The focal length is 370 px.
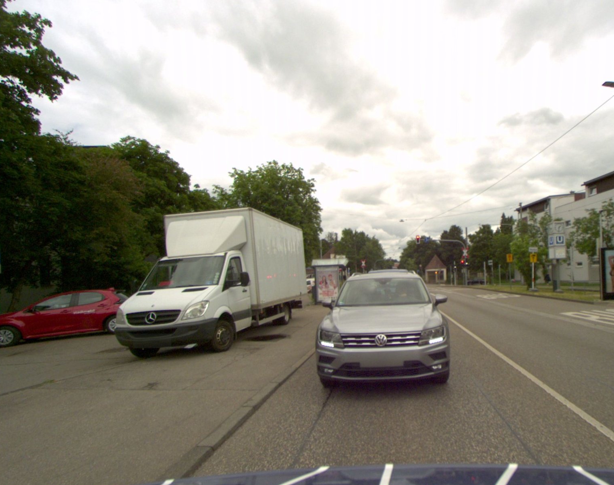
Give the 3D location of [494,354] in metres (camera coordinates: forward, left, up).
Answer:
(6.70, -3.82, -2.28)

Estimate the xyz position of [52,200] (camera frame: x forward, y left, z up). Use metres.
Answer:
(15.41, 8.52, 1.32)

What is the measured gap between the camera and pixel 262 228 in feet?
35.1

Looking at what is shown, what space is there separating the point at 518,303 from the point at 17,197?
2148 centimetres

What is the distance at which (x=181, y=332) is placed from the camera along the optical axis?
7548 mm

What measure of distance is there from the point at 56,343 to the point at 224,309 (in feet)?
24.5

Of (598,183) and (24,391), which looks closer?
(24,391)

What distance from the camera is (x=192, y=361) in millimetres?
8318

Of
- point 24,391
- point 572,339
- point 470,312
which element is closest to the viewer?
point 24,391

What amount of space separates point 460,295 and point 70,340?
929 inches

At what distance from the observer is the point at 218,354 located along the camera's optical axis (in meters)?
8.14

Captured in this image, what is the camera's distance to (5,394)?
22.4ft

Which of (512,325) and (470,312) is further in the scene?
(470,312)

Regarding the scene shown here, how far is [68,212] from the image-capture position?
670 inches

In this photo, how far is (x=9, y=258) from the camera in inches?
749

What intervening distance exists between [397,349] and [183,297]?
210 inches

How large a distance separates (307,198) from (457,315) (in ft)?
132

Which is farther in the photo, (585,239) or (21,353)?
(585,239)

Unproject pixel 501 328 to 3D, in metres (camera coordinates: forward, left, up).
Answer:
(9.91, -5.86, -2.55)

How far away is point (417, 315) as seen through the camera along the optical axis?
16.4 feet

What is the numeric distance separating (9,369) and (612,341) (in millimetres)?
13214

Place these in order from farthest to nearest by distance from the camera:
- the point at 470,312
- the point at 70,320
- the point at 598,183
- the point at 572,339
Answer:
1. the point at 598,183
2. the point at 470,312
3. the point at 70,320
4. the point at 572,339

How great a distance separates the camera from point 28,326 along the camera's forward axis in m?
12.4
